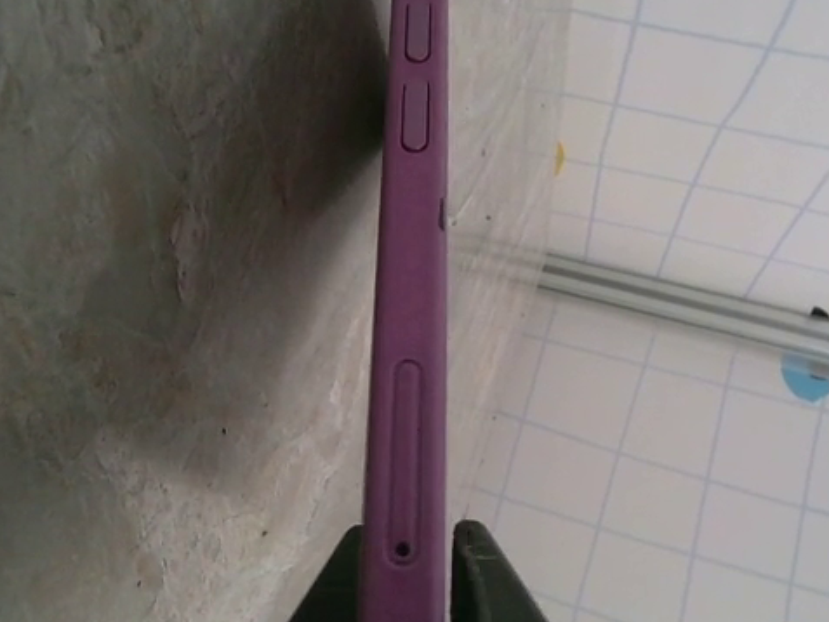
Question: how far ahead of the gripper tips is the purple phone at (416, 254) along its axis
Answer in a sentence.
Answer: The forward offset of the purple phone at (416, 254) from the gripper's fingertips along the tool axis is 10 mm.

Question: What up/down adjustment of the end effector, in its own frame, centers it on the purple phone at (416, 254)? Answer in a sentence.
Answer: The up/down offset of the purple phone at (416, 254) from the tool axis, in the end effector's frame, is 42 mm up.

